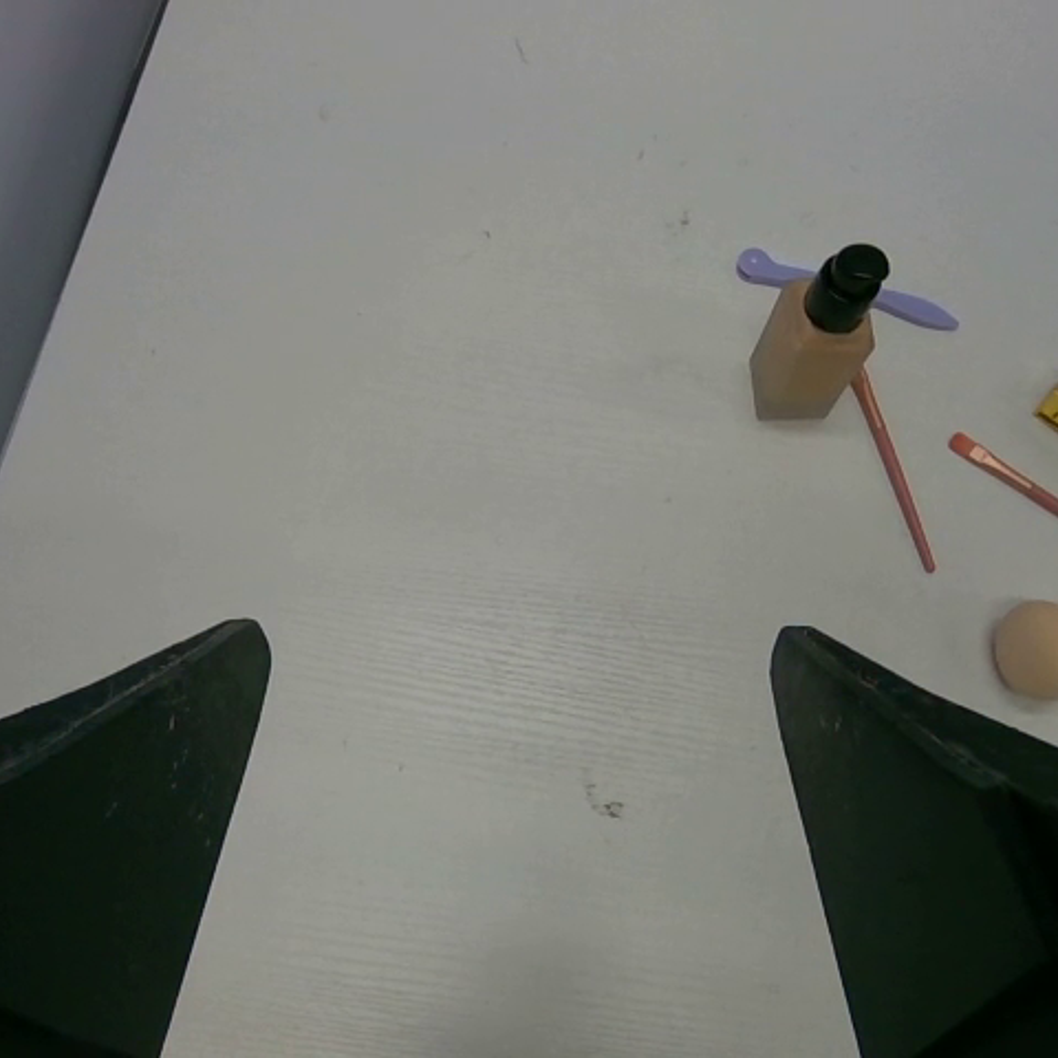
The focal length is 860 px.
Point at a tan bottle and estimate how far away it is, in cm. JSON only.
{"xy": [816, 340], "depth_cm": 31.9}
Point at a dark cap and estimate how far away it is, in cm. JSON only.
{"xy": [840, 296], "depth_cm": 29.9}
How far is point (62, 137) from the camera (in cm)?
44.1
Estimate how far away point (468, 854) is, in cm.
32.7
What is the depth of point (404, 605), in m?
0.35
